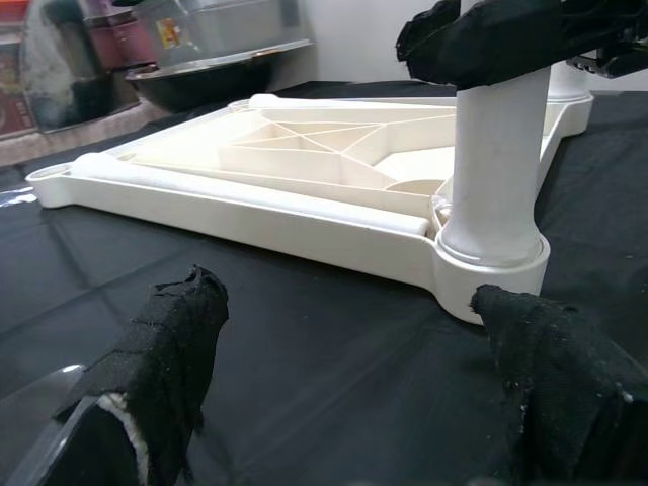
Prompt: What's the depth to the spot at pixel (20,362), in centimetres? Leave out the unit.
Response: 23.4

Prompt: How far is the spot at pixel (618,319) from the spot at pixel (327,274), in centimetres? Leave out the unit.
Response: 15.3

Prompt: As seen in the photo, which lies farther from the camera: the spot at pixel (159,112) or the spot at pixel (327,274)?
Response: spot at pixel (159,112)

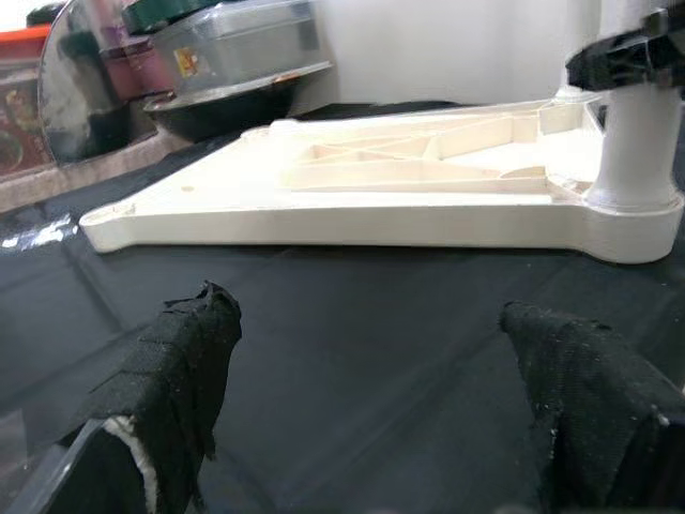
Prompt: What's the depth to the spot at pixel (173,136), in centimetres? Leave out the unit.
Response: 90.6

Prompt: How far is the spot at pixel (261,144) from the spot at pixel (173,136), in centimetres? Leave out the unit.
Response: 36.3

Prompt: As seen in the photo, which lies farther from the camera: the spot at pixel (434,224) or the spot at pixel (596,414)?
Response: spot at pixel (434,224)

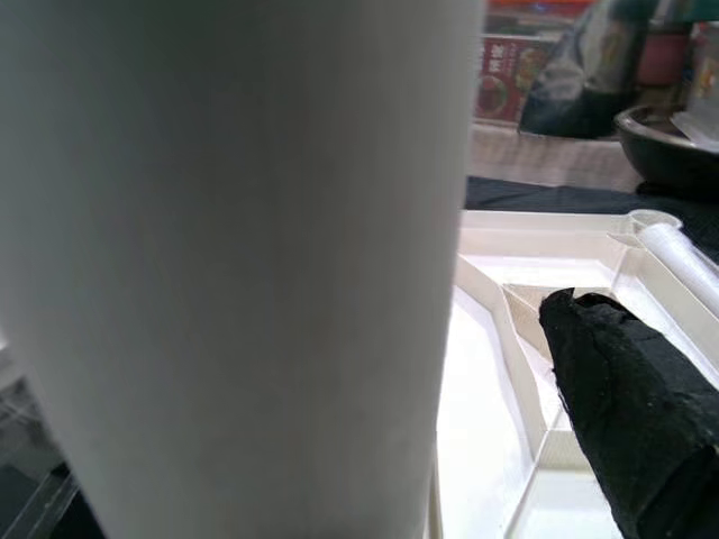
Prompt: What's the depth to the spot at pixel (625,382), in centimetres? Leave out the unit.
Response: 6.8

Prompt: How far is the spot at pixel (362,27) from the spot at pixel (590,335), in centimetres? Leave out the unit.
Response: 6.1

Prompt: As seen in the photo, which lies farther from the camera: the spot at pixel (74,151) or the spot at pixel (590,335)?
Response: spot at pixel (590,335)

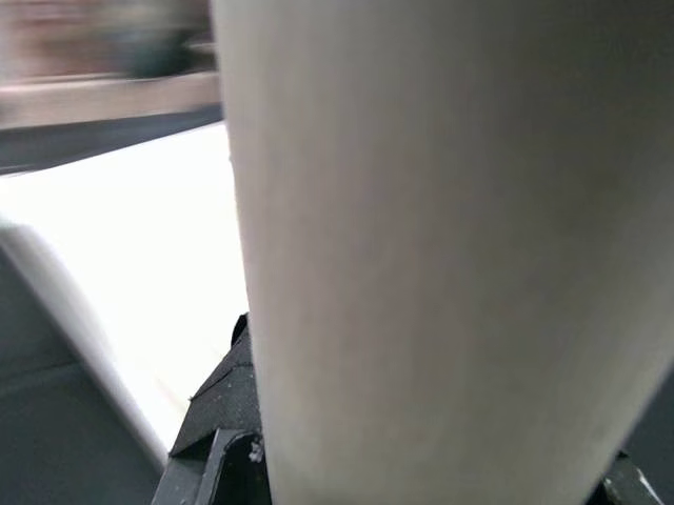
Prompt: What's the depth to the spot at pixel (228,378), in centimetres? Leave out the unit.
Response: 7.1

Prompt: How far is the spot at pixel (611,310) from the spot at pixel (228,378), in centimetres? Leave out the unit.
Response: 5.7

